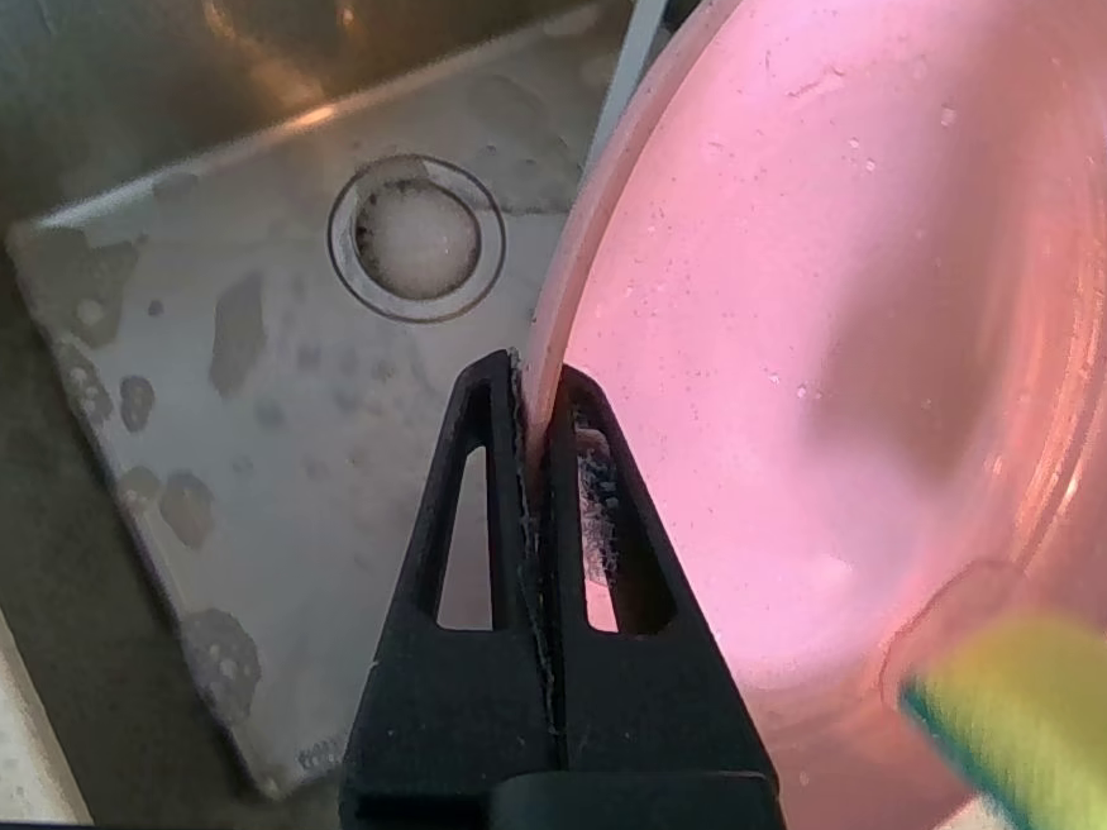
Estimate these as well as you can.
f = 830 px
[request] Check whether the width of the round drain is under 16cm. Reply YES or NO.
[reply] YES
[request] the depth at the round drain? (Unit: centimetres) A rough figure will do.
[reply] 55cm
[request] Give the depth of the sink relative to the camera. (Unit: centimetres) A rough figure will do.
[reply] 52cm
